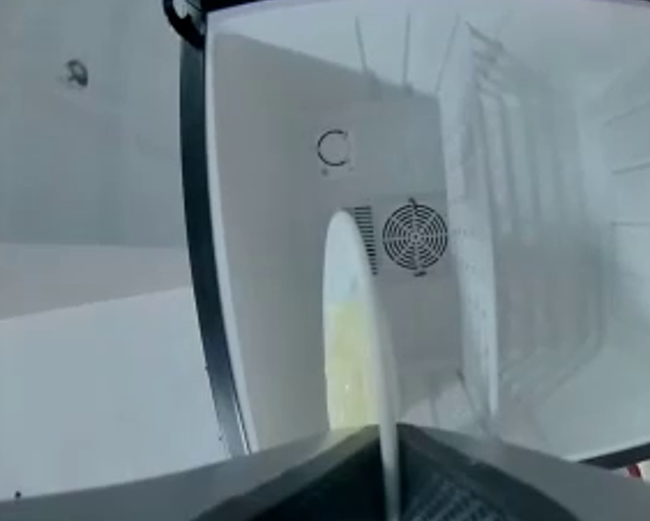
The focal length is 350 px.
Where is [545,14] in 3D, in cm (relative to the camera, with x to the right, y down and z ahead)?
(16.1, -19.2, 19.9)

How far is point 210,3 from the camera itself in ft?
0.740

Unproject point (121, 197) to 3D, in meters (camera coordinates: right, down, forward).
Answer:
(-1.829, -0.553, 2.966)

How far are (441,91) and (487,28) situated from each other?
0.410 feet

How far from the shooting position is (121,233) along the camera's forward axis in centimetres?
294.1

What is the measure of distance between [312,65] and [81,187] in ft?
9.812

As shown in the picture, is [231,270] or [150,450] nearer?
[231,270]

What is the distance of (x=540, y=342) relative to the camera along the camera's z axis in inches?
14.47

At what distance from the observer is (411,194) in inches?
15.80

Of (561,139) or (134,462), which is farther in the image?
(134,462)

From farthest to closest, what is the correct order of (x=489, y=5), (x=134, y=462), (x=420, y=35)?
(x=134, y=462), (x=420, y=35), (x=489, y=5)

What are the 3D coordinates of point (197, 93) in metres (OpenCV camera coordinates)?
(-0.095, -0.119, 0.237)

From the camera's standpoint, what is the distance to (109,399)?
8.671ft

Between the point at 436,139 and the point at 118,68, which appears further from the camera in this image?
the point at 118,68

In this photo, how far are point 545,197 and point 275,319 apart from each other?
0.327 metres

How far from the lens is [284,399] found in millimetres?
303

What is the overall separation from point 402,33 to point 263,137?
15.0cm

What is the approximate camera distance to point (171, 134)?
11.960ft

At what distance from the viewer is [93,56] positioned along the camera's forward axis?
2.546 metres

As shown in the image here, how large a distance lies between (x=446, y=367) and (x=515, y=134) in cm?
29.5

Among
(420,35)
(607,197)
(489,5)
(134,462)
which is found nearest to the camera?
(489,5)

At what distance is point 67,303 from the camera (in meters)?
1.027

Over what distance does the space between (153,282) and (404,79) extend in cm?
143.6
